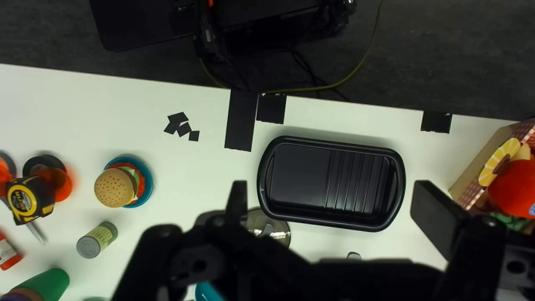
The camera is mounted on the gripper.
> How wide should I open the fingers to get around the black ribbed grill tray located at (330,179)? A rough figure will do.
6 inches.
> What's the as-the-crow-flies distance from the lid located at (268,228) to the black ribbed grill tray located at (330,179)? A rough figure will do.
6 inches.
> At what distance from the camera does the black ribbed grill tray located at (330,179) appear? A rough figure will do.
22 inches.
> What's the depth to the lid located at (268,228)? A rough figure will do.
23 inches.
